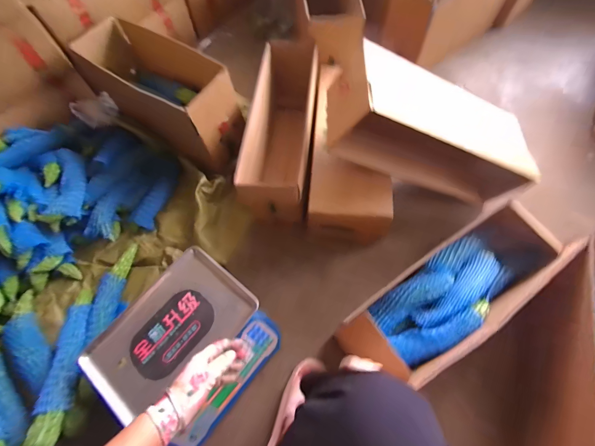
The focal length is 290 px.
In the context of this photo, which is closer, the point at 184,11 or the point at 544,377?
the point at 544,377

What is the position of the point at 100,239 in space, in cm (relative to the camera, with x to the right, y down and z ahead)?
(-55.1, 4.6, 80.3)

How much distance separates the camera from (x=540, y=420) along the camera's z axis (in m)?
0.577

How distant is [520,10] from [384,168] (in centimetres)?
104.1

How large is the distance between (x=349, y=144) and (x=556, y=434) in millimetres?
756

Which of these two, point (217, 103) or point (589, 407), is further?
point (217, 103)

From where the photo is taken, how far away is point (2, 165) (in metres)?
0.813

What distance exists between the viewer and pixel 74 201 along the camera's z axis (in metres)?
0.783

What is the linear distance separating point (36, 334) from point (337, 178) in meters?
0.873

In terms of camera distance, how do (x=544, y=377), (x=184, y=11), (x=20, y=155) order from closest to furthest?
1. (x=544, y=377)
2. (x=20, y=155)
3. (x=184, y=11)

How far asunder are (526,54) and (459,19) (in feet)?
1.205

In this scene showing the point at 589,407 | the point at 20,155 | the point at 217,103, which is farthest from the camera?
the point at 20,155

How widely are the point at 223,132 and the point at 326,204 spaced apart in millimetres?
369

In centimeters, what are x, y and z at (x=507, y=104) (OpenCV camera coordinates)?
(77.2, -43.7, 105.2)

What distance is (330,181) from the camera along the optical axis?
0.819m

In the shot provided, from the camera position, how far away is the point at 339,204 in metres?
0.825

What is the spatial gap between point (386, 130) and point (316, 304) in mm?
538

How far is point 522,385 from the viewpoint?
2.042 ft

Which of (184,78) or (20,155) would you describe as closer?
(20,155)

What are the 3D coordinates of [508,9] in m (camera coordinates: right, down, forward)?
(0.844, -0.856, 1.147)

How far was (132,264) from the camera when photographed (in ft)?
2.560

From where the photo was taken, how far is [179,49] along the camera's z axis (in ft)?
3.782

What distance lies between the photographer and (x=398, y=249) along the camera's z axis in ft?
2.741
